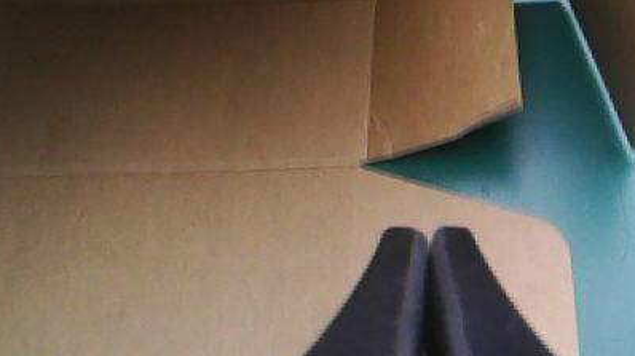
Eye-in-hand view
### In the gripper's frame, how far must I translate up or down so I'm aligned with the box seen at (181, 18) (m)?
The gripper should go 0.050m down.

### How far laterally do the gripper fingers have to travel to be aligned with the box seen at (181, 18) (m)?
Maybe 0.132m to the left.

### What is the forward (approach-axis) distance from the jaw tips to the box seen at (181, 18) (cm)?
About 31.3cm along the axis.

